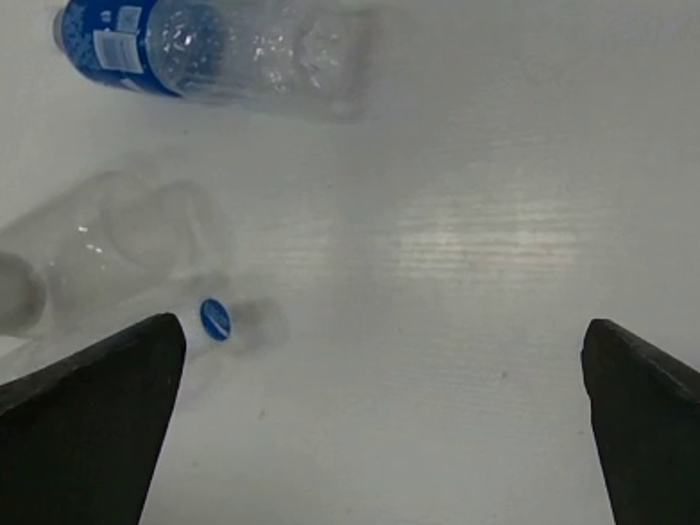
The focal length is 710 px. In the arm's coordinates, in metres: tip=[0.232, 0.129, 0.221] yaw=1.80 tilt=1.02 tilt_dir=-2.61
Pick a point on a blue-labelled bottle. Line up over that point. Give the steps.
Blue-labelled bottle: pixel (203, 45)
Spot straight below the gripper: (582, 316)
Offset right in the image ≈ -0.197 m
Offset up in the image ≈ 0.147 m
Image right, in the arm's axes = (cos(yaw), sin(yaw)) = (cos(1.80), sin(1.80)) = (-0.227, 0.974)
Image up, in the arm's axes = (-sin(yaw), cos(yaw)) = (-0.974, -0.227)
Move = offset right × image right + offset up × image up = -0.197 × (-0.227, 0.974) + 0.147 × (-0.974, -0.227) = (-0.098, -0.225) m
Target = tip + move = (0.232, 0.129) + (-0.098, -0.225) = (0.134, -0.096) m
Distance to move = √((-0.098)² + (-0.225)²) = 0.245 m
Lined up to begin with (within 0.02 m)? 0.245 ≥ 0.02, so no
